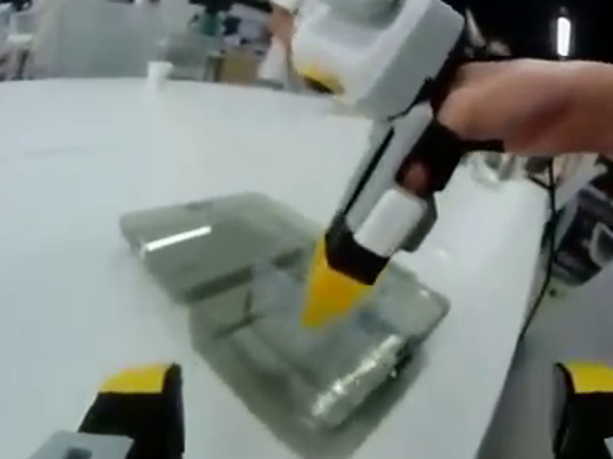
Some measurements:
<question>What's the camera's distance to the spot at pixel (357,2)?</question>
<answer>12.5 cm</answer>
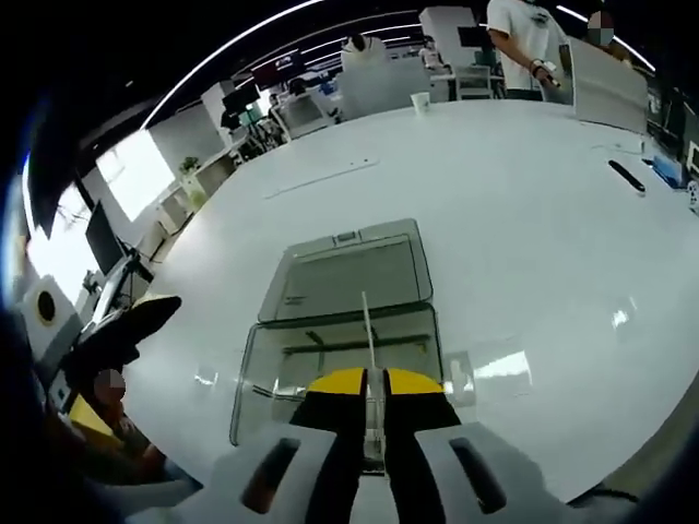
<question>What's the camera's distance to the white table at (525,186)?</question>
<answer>28.1 cm</answer>
